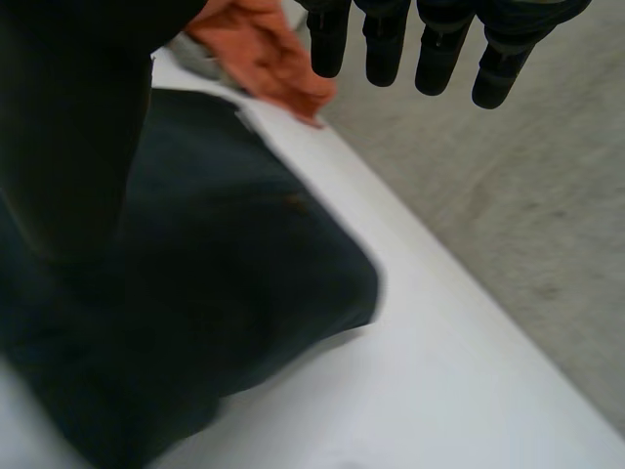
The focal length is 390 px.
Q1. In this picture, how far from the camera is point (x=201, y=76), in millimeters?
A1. Looks like 540 mm.

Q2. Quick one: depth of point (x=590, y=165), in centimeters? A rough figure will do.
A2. I'd say 57 cm.

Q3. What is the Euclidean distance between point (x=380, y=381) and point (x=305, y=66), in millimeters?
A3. My estimate is 523 mm.

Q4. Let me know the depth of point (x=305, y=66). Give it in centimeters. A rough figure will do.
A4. Its depth is about 63 cm.

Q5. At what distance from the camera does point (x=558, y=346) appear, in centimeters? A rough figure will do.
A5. Point (x=558, y=346) sits about 59 cm away.

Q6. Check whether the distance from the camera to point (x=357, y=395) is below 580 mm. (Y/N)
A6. Y.

